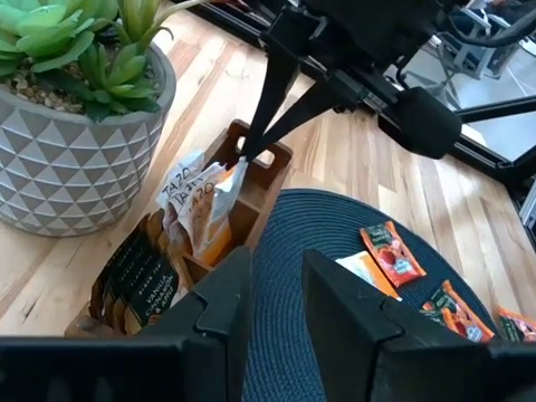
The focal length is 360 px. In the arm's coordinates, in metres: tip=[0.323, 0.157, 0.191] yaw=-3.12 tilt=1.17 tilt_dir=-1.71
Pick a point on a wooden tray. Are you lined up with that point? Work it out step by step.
Wooden tray: at (267, 171)
Going straight down, the gripper lands: below the picture
Error right in the picture ≈ 0.058 m
Error up in the picture ≈ 0.230 m
Picture right, in the arm's axes = (cos(yaw), sin(yaw)) = (cos(-3.12), sin(-3.12)) = (-1.000, -0.022)
Picture up, in the arm's axes = (-sin(yaw), cos(yaw)) = (0.022, -1.000)
Move = error right * picture right + error up * picture up = 0.058 * (-1.000, -0.022) + 0.230 * (0.022, -1.000) = (-0.053, -0.231) m
Goal = tip + move = (0.323, 0.157) + (-0.053, -0.231) = (0.270, -0.074) m
Distance to move = sqrt((-0.053)^2 + (-0.231)^2) = 0.237 m
Lined up (within 0.02 m)? 0.237 >= 0.02, so no
